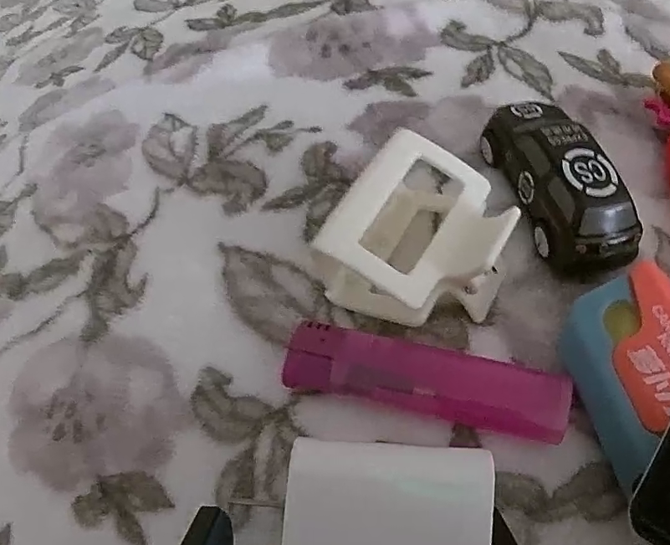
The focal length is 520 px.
Of the two, the surface at (462, 533) and the surface at (267, 364), the one nearest the camera is the surface at (462, 533).
The photo places the surface at (71, 211) at a depth of 0.203 m.
Measured from the camera, the surface at (38, 146) is 0.231 m away.
The camera is separated from the surface at (115, 114) by 0.223 m.
The camera sees the surface at (287, 151) at a depth of 0.195 m.
Seen from the camera, the surface at (638, 406) lies at a depth of 0.110 m.
